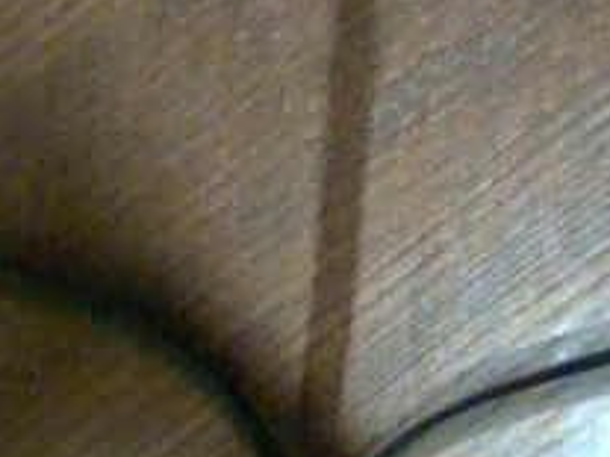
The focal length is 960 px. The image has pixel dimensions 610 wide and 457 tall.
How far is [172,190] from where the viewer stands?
0.097 metres

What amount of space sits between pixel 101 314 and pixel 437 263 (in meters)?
0.035

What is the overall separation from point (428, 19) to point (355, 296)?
0.029 m

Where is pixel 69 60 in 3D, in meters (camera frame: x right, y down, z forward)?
(-0.023, -0.016, 0.094)

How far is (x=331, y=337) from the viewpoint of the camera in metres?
0.102

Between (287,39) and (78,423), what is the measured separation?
4.5 centimetres

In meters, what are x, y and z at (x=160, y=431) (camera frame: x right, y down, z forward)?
(-0.015, 0.022, 0.100)

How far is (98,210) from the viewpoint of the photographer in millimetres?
96

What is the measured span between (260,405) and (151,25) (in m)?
0.041

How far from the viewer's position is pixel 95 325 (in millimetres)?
97

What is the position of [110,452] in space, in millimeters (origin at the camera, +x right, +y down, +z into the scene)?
(-21, 24, 99)

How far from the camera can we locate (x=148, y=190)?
0.097 metres

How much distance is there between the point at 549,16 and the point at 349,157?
24 millimetres

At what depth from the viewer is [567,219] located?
0.103 metres

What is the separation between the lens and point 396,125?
0.327ft

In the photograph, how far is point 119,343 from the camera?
3.85 inches

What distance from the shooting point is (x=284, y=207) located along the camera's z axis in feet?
0.325
